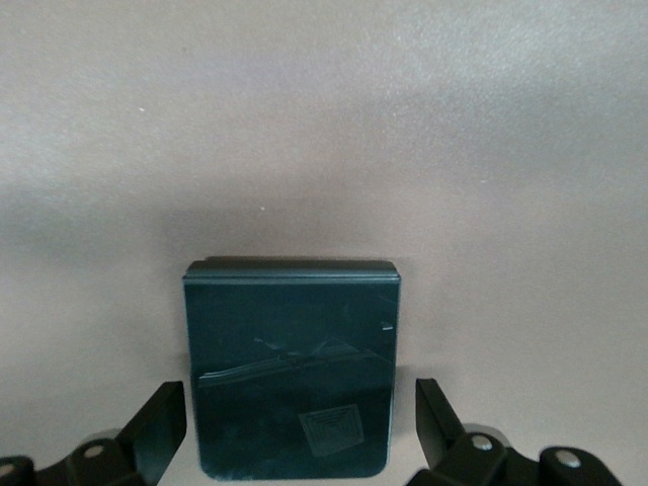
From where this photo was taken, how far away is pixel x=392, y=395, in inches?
5.5
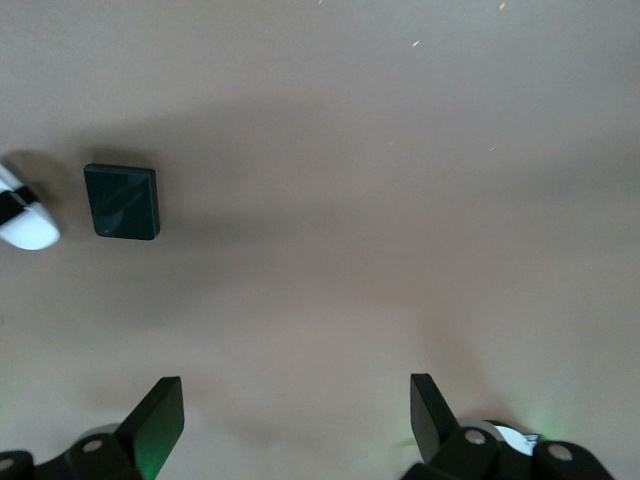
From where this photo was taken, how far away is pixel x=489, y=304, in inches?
19.8
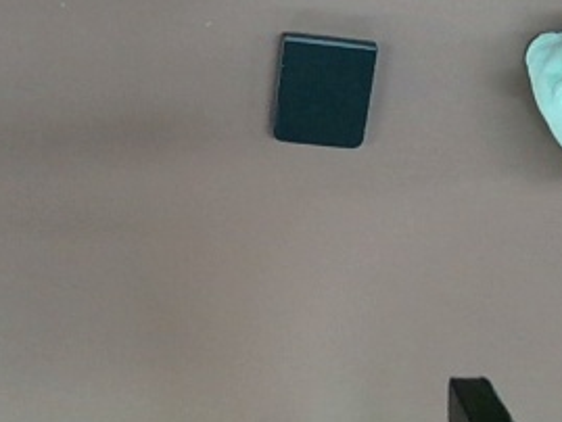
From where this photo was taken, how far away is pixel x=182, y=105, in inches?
24.5
